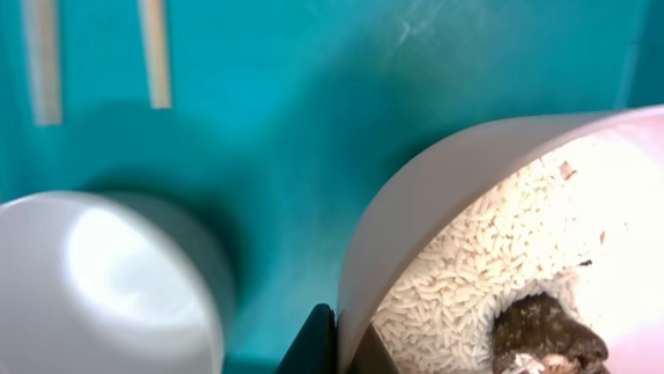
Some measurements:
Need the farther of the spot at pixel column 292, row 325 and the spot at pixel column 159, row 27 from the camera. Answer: The spot at pixel column 292, row 325.
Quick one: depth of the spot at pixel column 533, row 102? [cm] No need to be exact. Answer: 15 centimetres.
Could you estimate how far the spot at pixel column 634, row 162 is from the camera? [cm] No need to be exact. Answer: 11 centimetres.
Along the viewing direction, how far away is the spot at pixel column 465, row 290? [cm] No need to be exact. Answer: 13 centimetres.
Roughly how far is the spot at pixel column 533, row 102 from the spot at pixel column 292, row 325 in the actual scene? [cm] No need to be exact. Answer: 16 centimetres.
